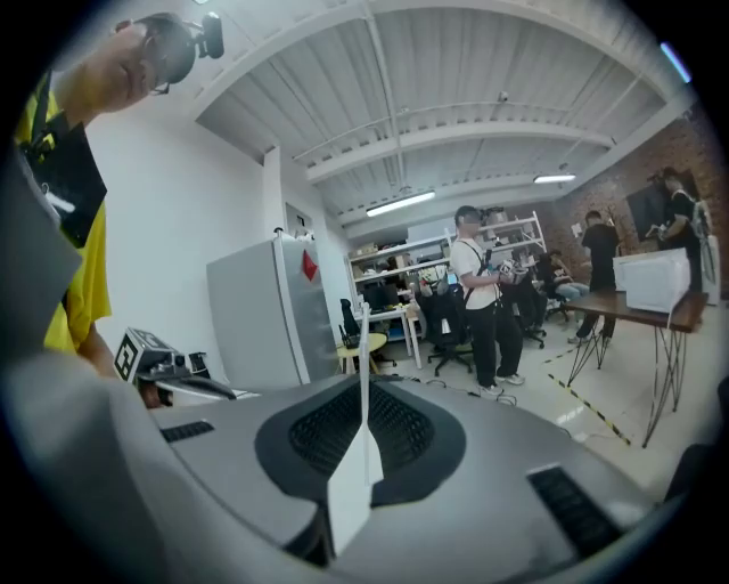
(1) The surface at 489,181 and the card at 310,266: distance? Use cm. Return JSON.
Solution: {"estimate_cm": 397}
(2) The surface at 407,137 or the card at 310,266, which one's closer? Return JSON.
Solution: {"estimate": "card at 310,266"}
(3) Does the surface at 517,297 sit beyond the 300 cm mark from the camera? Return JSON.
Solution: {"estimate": false}
